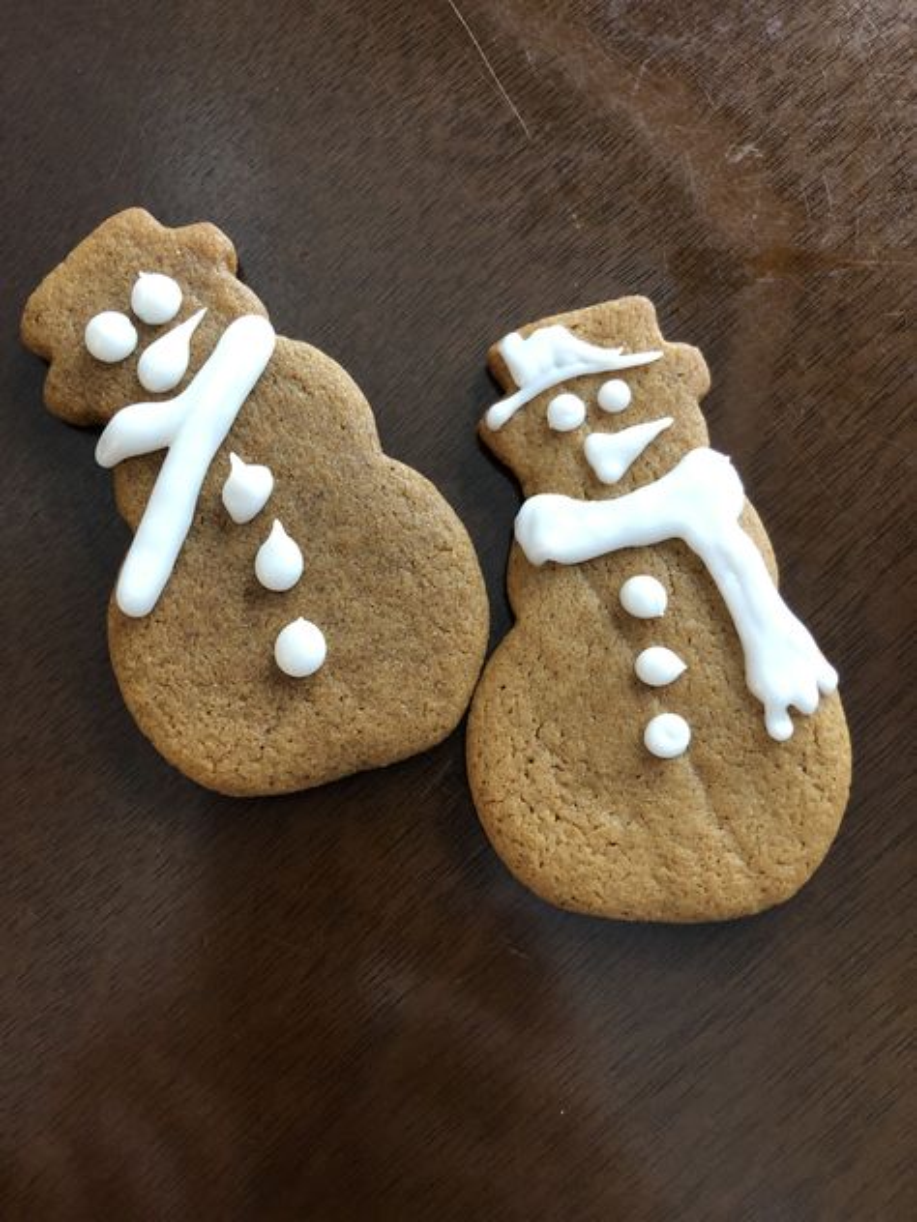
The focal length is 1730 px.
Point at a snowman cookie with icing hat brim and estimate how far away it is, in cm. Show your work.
Pixel: (643, 646)
Endpoints: (585, 310), (695, 919)
Span in the image = √((695 - 585)² + (919 - 310)²) = 619 px
Actual span ≈ 10.0 cm
Depth = focal length · actual span / span in the image = 1730 · 10.0 / 619 = 27.9 cm
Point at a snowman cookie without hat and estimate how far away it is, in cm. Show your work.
Pixel: (254, 523)
Endpoints: (103, 227), (376, 760)
Span in the image = √((376 - 103)² + (760 - 227)²) = 599 px
Actual span ≈ 9.6 cm
Depth = focal length · actual span / span in the image = 1730 · 9.6 / 599 = 27.7 cm
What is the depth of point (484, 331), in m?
0.295
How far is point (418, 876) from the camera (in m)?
0.288
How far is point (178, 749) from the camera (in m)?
0.277
